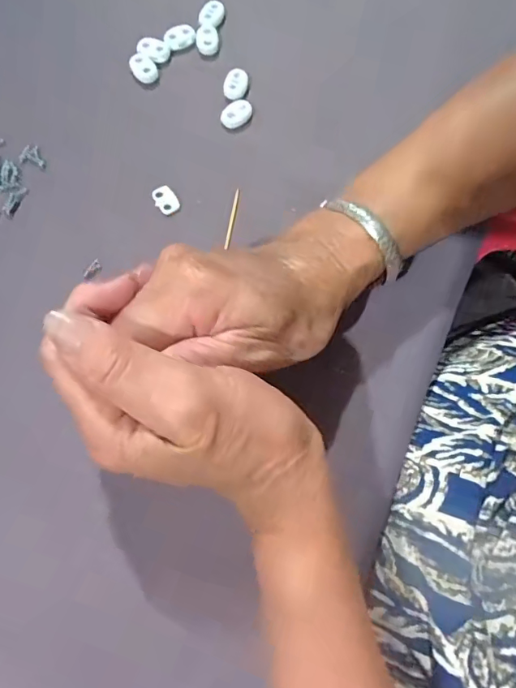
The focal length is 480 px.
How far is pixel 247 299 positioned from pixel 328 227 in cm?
7.2

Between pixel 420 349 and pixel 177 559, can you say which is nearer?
pixel 177 559

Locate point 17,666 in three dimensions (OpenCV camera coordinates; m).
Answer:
(-0.248, 0.332, 0.494)

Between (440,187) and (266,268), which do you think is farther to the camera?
(440,187)

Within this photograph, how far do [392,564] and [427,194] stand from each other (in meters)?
0.196

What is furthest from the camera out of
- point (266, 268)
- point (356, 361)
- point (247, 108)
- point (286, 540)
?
point (247, 108)

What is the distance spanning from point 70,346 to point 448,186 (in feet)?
0.649

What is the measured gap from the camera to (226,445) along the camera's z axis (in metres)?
0.168

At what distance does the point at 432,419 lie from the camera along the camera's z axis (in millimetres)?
275

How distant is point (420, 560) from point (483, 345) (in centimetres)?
13.8

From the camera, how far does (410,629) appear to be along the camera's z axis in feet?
0.819

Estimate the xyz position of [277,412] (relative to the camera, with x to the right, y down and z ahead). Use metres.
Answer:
(0.007, 0.025, 0.175)

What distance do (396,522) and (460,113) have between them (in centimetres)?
22.3

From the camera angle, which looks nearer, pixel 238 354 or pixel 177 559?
pixel 238 354

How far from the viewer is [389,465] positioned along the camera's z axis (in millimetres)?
270

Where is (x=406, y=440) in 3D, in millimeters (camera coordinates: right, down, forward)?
(85, 55, 276)

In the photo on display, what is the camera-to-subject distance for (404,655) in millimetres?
254

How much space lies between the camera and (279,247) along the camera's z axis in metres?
0.225

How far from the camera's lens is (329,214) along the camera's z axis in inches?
9.44

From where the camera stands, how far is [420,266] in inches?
11.20

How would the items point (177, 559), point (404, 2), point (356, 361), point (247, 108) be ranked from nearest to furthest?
point (177, 559) < point (356, 361) < point (247, 108) < point (404, 2)

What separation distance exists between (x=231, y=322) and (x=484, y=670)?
0.197 metres

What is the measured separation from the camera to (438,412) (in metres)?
0.275
